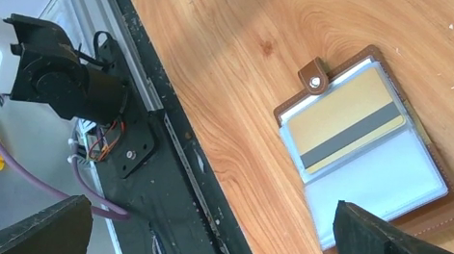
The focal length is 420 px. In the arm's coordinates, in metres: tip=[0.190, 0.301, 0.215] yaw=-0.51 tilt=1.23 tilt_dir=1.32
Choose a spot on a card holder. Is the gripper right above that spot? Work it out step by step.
Card holder: at (445, 212)
Spot straight below the gripper: (382, 239)
Gap right in the picture ~ 0.049 m
Gap up in the picture ~ 0.013 m
Picture right, in the arm's axes = (cos(yaw), sin(yaw)) = (cos(-0.51), sin(-0.51)) = (0.873, -0.488)
Picture up, in the arm's axes = (-sin(yaw), cos(yaw)) = (0.488, 0.873)
Move = gap right * picture right + gap up * picture up = 0.049 * (0.873, -0.488) + 0.013 * (0.488, 0.873) = (0.049, -0.013) m
Goal = tip + move = (0.190, 0.301) + (0.049, -0.013) = (0.239, 0.288) m
Distance to move = sqrt(0.049**2 + (-0.013)**2) = 0.051 m
Lined up (within 0.02 m)? 0.051 >= 0.02, so no
